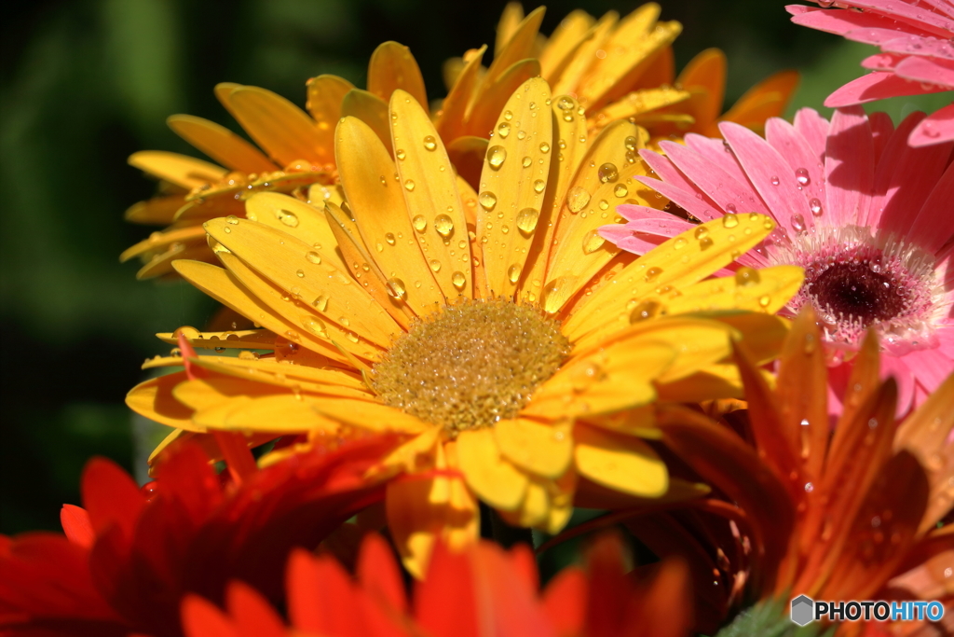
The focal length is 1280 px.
the yellow petal at (515, 186) how wide
Answer in centimetres. Tell me briefly.
Answer:
I'd put it at 1.0 cm.
What distance separates the flower center disc at (470, 364) from the camera, in centimetres? Tell me briefly.
Answer:
That's 18.7 cm.
Roughly how long would you say the yellow gerbera flower at (471, 322) is, in centimetres? Tell me briefly.
Answer:
Somewhere around 9.1 cm.
Let me check the distance from the yellow petal at (515, 186) to the yellow gerbera flower at (471, 322). Answer in centimetres. Tell me briefly.
Answer:
About 2.2 cm.
